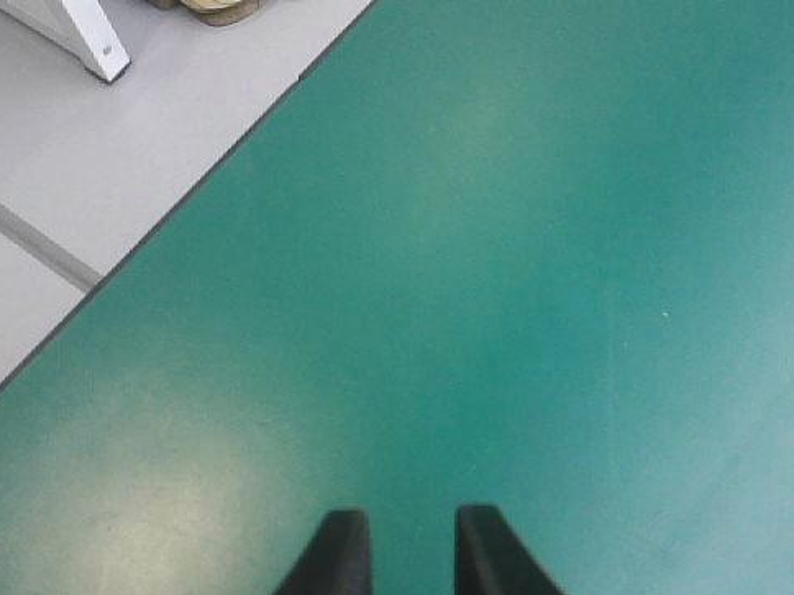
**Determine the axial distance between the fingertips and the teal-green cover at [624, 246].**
0.155 m

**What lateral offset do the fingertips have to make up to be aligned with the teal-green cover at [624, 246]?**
0.071 m right

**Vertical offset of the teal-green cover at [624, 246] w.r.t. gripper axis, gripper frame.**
0.011 m up

